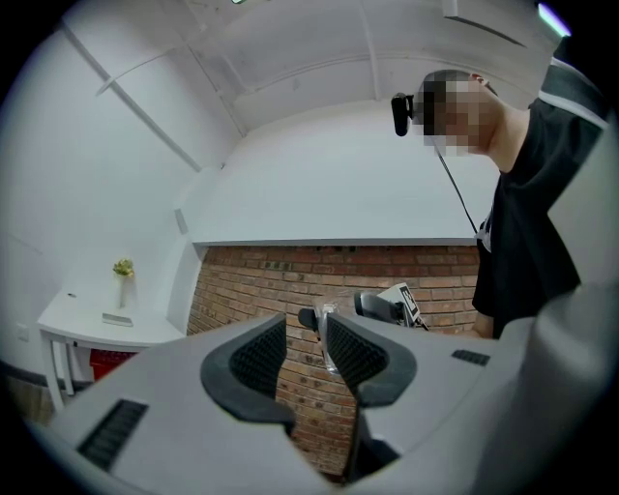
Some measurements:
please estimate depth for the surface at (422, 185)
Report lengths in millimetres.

It's 614 mm away.

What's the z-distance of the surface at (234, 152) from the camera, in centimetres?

The camera is 147.3 cm from the surface at (234, 152).

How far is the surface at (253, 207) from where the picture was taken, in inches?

About 36.0 in from the camera.

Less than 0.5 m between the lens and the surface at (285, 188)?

no

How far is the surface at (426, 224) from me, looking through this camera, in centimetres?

54.1 cm, roughly.

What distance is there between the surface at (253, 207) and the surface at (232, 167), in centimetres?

~79.1 cm

